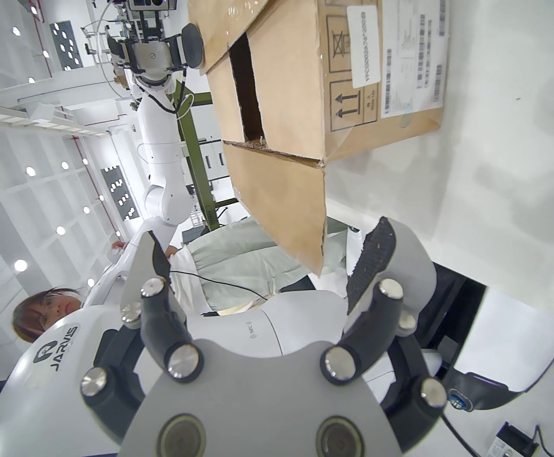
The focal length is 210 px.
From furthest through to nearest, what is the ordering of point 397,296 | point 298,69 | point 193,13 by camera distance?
point 193,13 → point 298,69 → point 397,296

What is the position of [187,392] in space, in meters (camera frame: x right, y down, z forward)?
(-0.020, 0.045, 0.050)

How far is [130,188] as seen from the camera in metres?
6.154

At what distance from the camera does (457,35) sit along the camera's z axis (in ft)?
0.534

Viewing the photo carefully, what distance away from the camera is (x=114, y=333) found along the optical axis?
30.1 cm

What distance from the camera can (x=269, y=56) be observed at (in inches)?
6.65

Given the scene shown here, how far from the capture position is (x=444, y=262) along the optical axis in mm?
249

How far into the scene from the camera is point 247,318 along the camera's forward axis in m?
0.384

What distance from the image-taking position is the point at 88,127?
5.484 meters

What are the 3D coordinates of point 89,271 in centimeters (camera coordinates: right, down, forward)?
(-468.9, 138.7, 524.9)

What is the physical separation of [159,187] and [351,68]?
1.735 feet

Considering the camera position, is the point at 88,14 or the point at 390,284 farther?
the point at 88,14

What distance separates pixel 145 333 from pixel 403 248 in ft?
0.317

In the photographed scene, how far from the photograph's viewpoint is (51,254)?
4226 mm

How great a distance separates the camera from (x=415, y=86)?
16.8 centimetres

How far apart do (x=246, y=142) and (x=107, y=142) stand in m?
7.466

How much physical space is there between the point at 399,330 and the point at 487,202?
0.218 metres

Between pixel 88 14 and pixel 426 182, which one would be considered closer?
pixel 426 182

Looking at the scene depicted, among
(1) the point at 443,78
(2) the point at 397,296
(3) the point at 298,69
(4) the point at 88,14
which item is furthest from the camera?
(4) the point at 88,14

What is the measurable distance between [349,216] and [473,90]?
252 mm

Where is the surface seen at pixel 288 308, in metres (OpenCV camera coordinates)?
(0.039, 0.171, 0.392)

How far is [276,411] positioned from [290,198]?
0.629 ft
